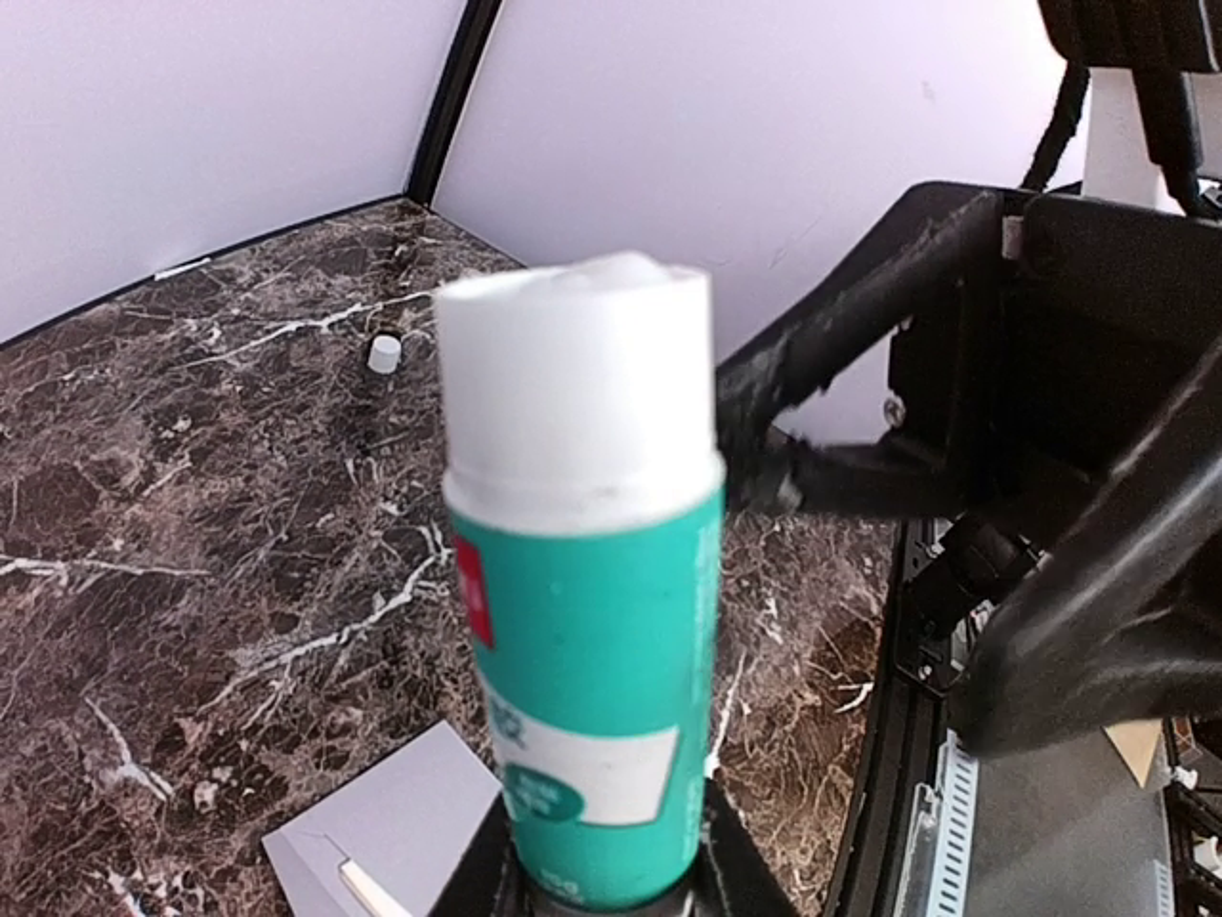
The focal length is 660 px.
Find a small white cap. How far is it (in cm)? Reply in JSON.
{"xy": [384, 352], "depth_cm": 50.9}
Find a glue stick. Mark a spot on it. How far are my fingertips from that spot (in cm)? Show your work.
Where the fingertips would meet: at (610, 808), depth ≈ 9.2 cm
Glue stick: at (583, 463), depth ≈ 4.4 cm
Forward = object depth - fingertip depth = 4.4 - 9.2 = -4.8 cm
Right of the fingertips ≈ -0.3 cm
Down from the fingertips ≈ -5.4 cm
Distance = sqrt(forward^2 + right^2 + down^2) = sqrt((-4.8)^2 + (-0.3)^2 + (-5.4)^2) = 7.2 cm
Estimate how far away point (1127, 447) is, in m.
0.091
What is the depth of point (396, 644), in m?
0.358
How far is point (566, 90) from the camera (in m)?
0.692
